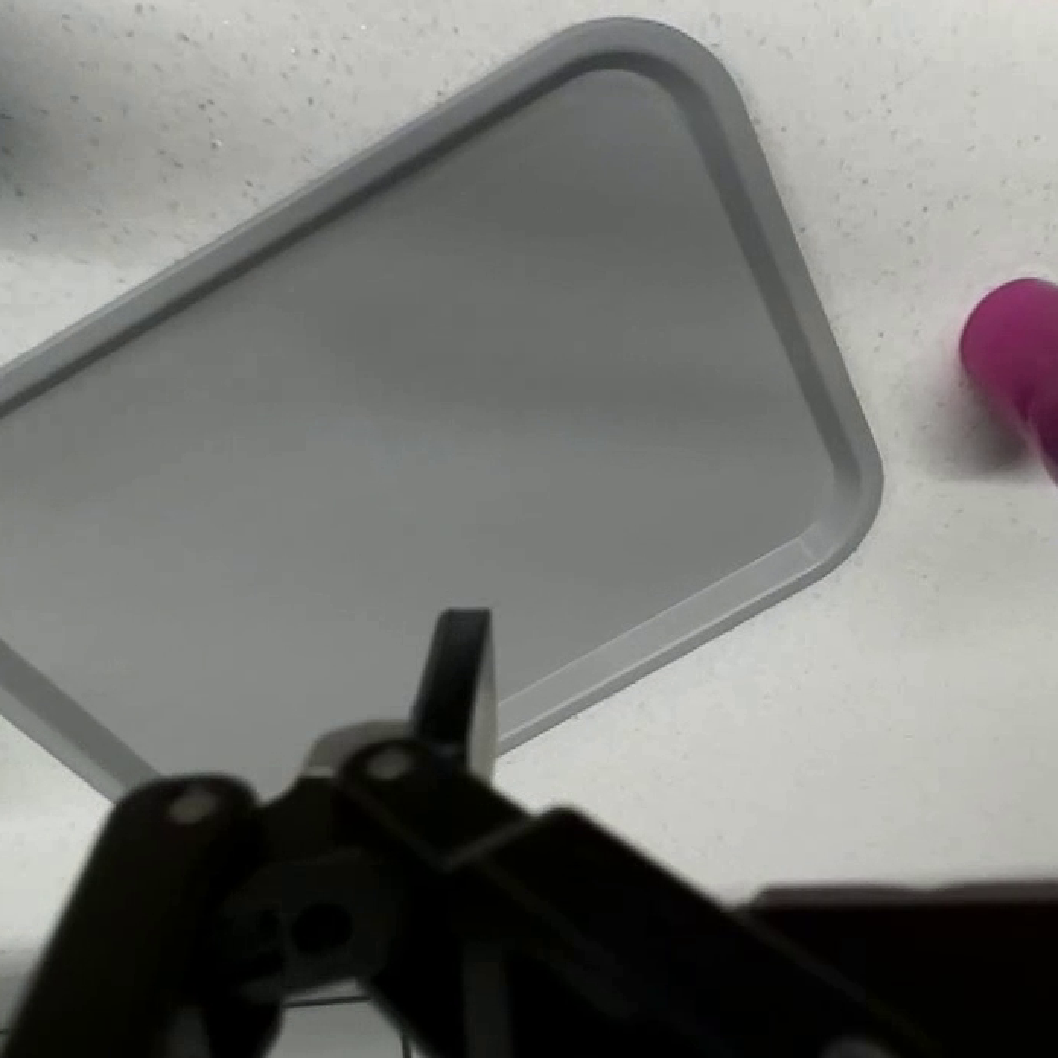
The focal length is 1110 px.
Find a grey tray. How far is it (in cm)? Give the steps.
Pixel: (475, 393)
Opposite edges: (5, 715), (793, 242)
Span in the image = sqrt((793 - 5)**2 + (715 - 242)**2) = 919 px
Actual span ~ 41.2 cm
Distance = focal length * actual span / span in the image = 1110 * 41.2 / 919 = 49.8 cm
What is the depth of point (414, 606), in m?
0.548
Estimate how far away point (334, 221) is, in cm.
43.8
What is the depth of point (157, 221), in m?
0.426
